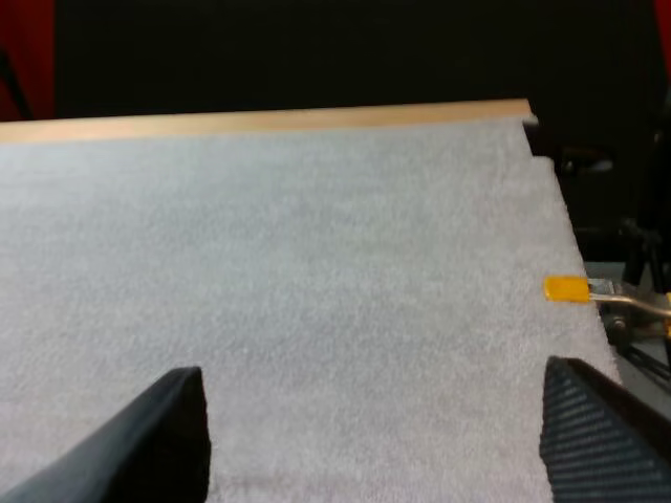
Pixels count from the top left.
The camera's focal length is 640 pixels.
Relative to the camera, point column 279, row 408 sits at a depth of 46.7 centimeters.
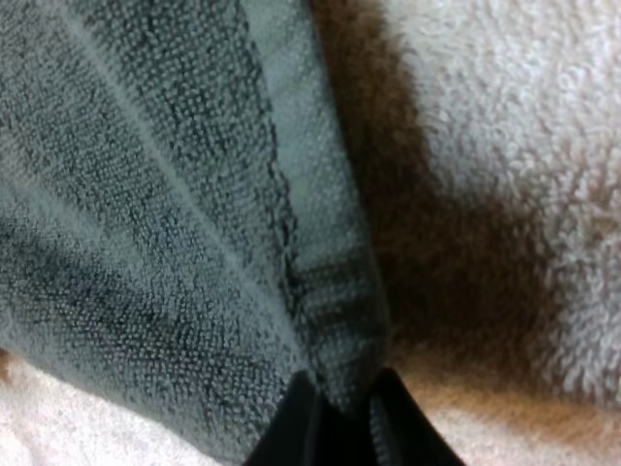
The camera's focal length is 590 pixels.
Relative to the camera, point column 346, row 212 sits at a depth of 11.1 centimeters.
